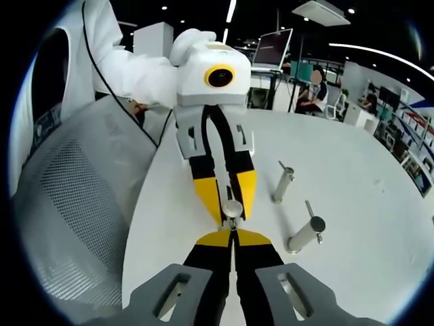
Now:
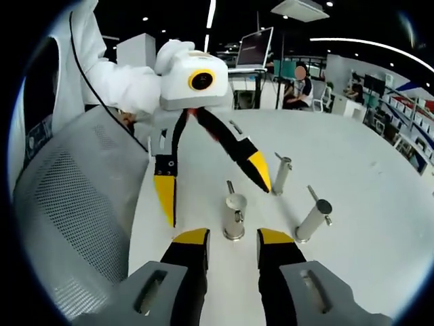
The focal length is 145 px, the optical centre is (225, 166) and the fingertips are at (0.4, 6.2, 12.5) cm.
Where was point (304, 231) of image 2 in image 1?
[296, 242]
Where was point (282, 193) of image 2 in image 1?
[281, 202]
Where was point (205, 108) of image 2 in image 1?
[219, 106]
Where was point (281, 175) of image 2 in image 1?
[282, 184]
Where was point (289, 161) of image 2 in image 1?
[291, 172]
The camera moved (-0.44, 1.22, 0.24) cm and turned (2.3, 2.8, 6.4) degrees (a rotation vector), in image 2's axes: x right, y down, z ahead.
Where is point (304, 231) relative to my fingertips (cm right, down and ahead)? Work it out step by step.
Same point in image 1: (296, 242)
Lens distortion: too large to triangulate
Depth ~ 13.5 cm
Right of the camera ~ 8.9 cm
Down from the camera ~ 7.4 cm
Offset = (right, down, depth) - fingertips = (8.9, 7.4, 13.5) - (0.4, 6.2, 12.5) = (8.5, 1.2, 1.0) cm
Would the fingertips close on that exact spot? no
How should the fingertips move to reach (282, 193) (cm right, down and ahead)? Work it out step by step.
Same point in image 1: (281, 202)
Lens distortion: small
Corrected for the turn = (281, 202) rotated by (-2.3, -2.8, -6.4) degrees = (277, 201)
Parallax in y = 201 - 193 = 8 px, too small to triangulate
Depth ~ 21.0 cm
Right of the camera ~ 8.8 cm
Down from the camera ~ 4.3 cm
Offset = (right, down, depth) - fingertips = (8.8, 4.3, 21.0) - (0.4, 6.2, 12.5) = (8.4, -1.9, 8.5) cm
Would the fingertips close on that exact spot? no
